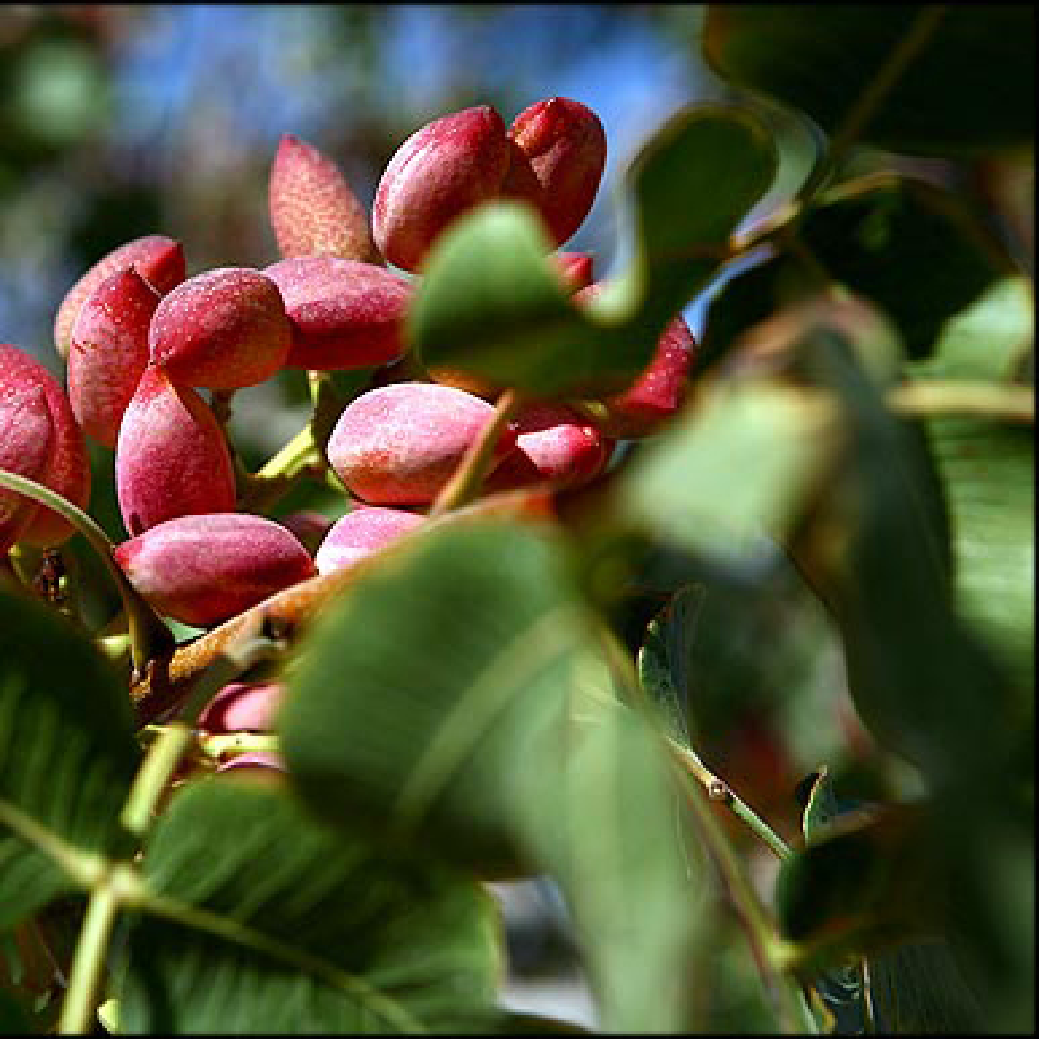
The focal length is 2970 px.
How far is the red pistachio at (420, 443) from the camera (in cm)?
32.9
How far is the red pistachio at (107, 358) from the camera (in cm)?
34.7
